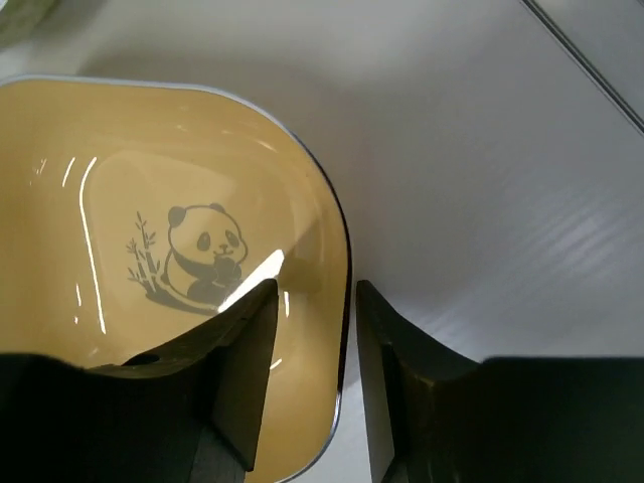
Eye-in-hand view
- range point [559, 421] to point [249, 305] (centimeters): 9
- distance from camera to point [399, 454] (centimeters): 7
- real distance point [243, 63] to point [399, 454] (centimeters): 12
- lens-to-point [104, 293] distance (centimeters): 16
